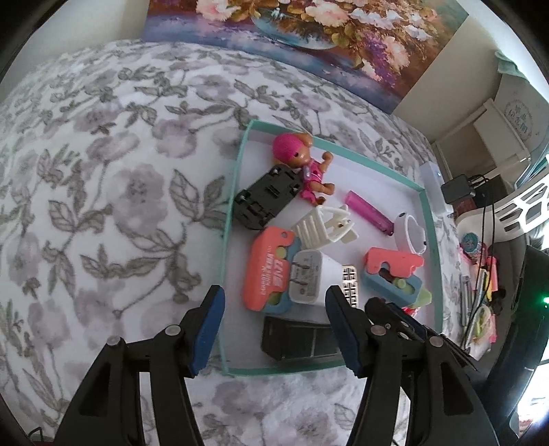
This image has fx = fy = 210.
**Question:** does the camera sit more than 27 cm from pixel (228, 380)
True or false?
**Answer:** False

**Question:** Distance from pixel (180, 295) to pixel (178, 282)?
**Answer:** Estimated: 1.1 cm.

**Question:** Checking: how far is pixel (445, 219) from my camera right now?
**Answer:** About 34.3 cm.

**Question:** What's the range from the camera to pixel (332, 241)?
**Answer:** Approximately 15.3 cm.

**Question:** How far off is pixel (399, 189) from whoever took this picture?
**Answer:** Roughly 28.6 cm from the viewpoint.

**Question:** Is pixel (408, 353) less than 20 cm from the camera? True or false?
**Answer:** True

